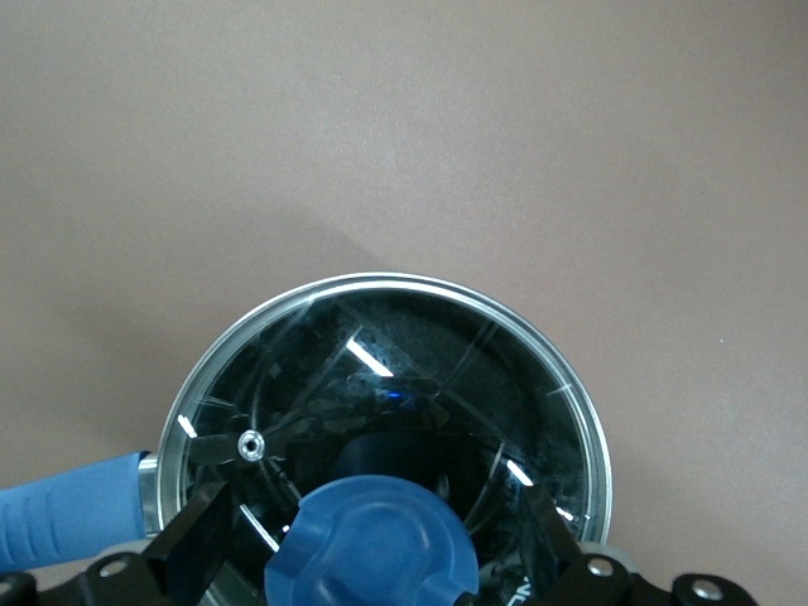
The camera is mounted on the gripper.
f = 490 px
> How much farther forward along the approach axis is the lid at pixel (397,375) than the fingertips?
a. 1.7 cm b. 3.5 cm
b
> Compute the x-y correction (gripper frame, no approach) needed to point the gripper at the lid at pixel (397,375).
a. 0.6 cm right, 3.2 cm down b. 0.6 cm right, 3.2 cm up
b
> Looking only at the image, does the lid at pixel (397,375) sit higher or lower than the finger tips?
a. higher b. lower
a
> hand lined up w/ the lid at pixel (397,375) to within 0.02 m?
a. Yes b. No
b
